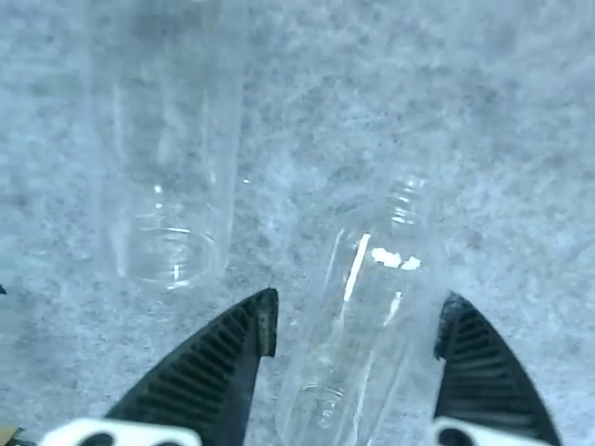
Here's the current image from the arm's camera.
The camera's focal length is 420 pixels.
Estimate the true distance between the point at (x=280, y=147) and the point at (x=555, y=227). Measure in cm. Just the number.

10.5

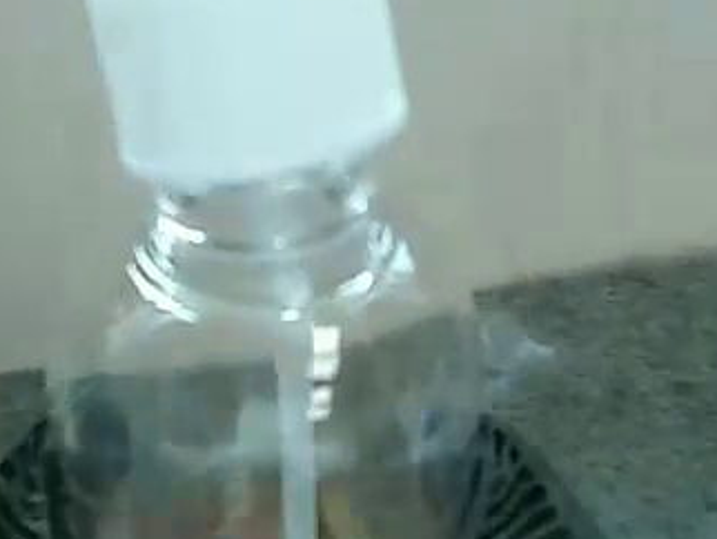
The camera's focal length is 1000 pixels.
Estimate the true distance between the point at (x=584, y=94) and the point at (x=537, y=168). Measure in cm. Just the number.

2.8

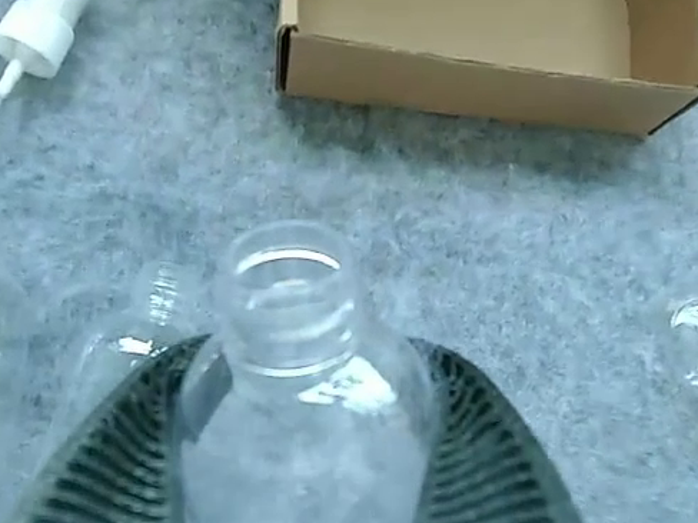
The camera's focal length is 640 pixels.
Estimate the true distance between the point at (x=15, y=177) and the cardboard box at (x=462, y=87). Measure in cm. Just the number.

16.0

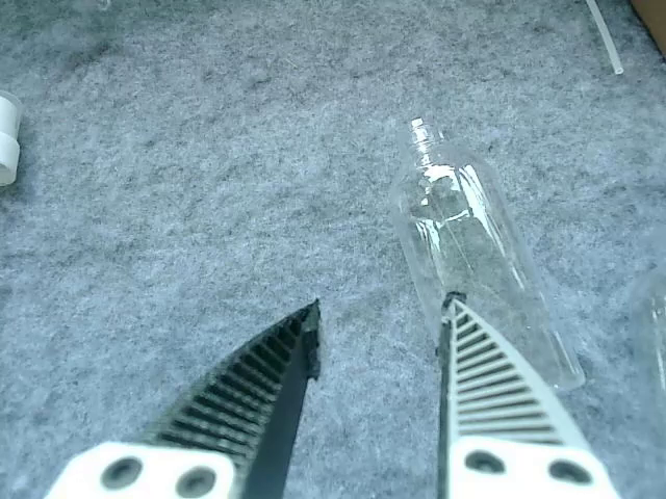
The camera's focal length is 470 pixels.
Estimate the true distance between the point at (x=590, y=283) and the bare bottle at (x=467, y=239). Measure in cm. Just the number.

5.0

